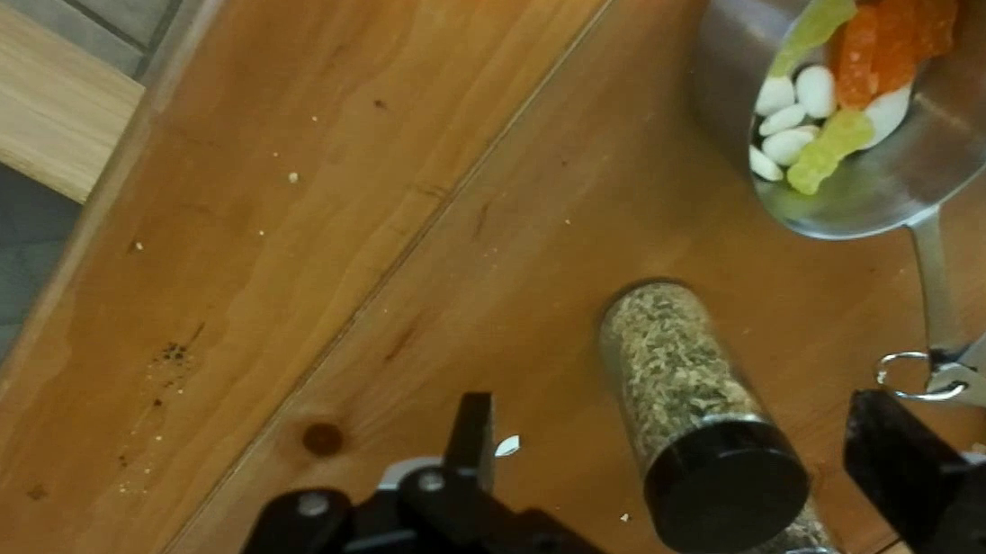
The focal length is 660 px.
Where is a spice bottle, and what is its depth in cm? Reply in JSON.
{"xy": [724, 475], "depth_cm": 17.7}
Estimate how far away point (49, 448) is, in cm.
25.1
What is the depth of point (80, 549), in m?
0.28
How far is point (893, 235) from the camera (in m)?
0.24
